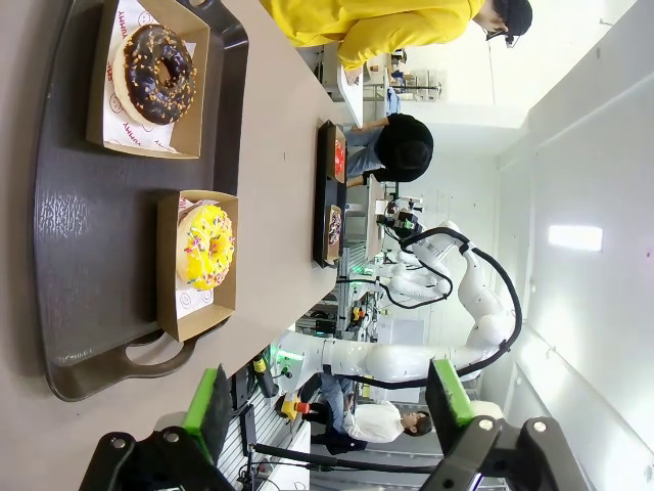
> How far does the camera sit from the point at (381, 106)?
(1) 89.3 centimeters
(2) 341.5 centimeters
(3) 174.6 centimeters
2
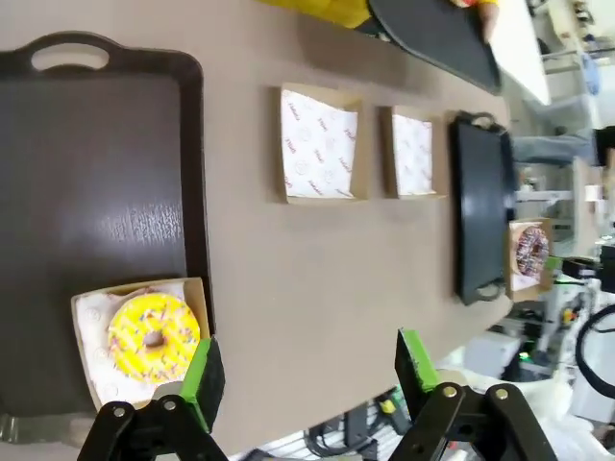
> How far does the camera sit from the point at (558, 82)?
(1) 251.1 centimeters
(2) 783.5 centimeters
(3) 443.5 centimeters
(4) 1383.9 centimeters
1
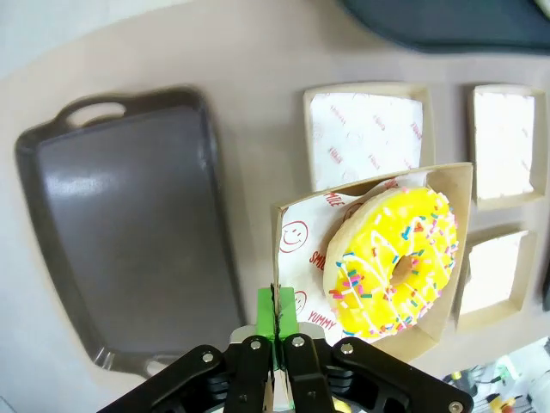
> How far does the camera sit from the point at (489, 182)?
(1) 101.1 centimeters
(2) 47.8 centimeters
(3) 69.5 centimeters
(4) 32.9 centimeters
4
